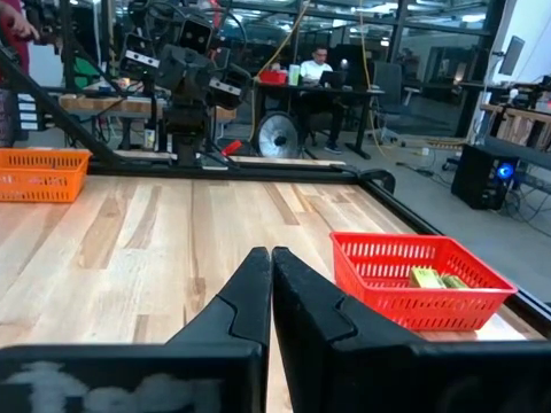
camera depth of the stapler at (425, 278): 42 centimeters
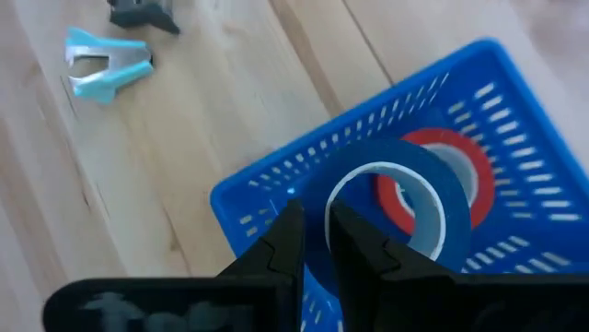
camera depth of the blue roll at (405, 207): 16 centimeters
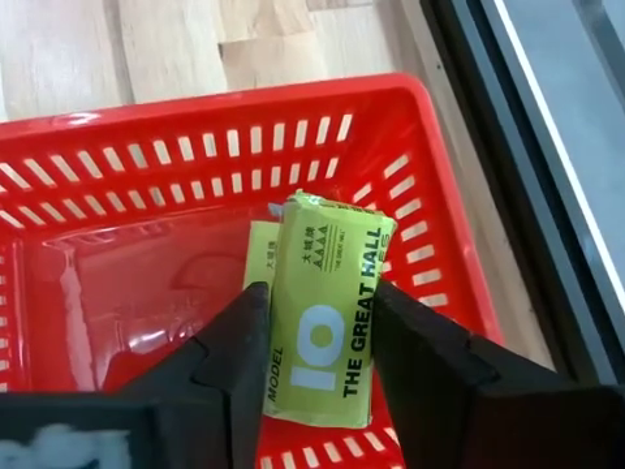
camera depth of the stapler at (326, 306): 10 centimeters
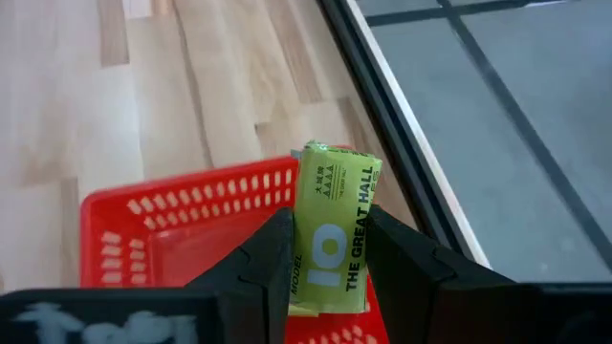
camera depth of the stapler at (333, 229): 10 centimeters
